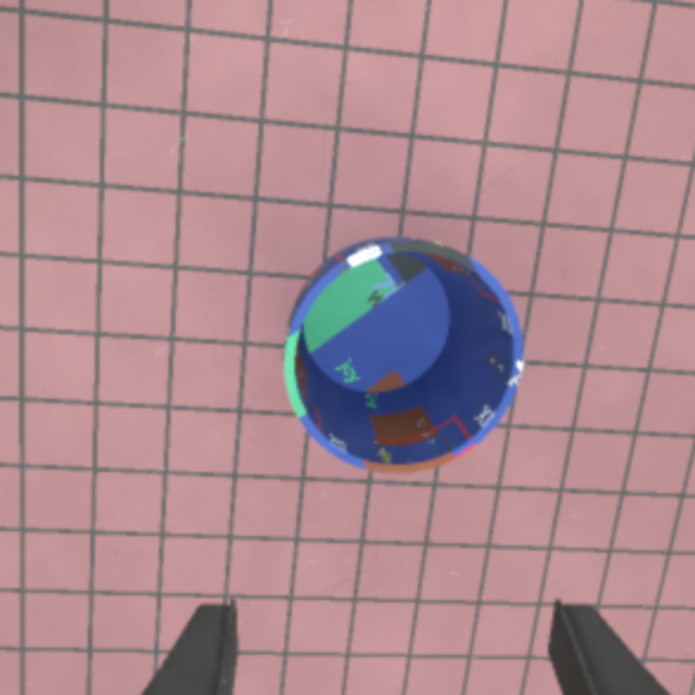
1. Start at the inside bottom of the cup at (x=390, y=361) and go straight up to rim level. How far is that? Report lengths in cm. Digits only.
4
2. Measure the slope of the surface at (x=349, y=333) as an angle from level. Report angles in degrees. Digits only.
0
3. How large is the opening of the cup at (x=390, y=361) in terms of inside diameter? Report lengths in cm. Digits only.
5
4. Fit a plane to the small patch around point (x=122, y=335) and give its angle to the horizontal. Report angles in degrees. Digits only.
0
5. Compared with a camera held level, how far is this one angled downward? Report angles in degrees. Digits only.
72
